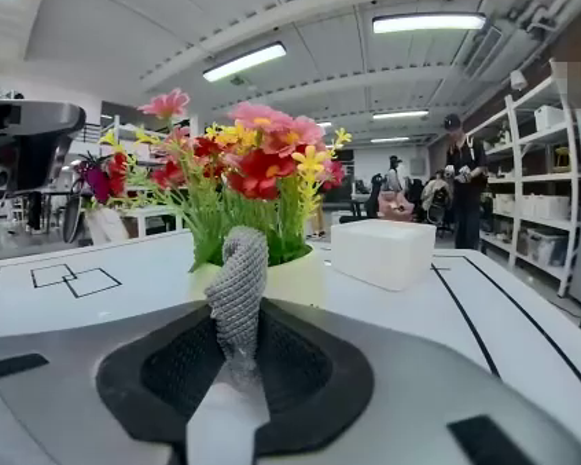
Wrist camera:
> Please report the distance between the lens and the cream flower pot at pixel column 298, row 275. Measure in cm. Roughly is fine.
15 centimetres.
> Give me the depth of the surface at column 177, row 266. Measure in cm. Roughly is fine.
32 centimetres.
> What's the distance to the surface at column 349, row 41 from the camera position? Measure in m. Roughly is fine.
2.16 metres.
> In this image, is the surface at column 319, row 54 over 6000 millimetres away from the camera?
No.
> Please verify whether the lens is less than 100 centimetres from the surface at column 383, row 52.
No.
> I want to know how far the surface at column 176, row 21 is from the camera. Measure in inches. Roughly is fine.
53 inches.
